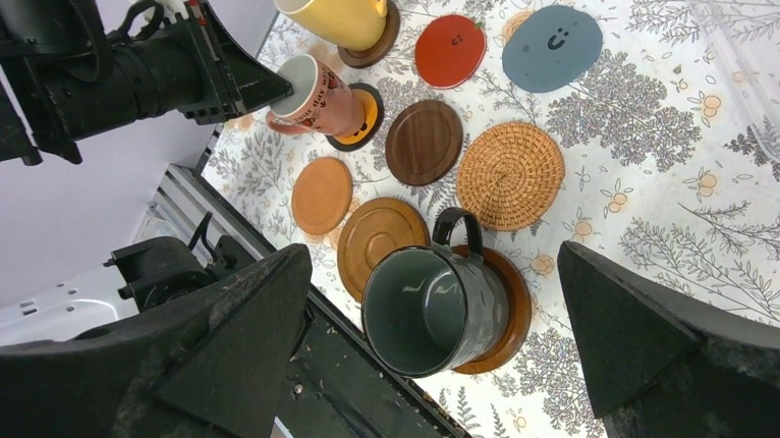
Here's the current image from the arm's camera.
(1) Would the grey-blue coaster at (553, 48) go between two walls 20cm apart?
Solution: yep
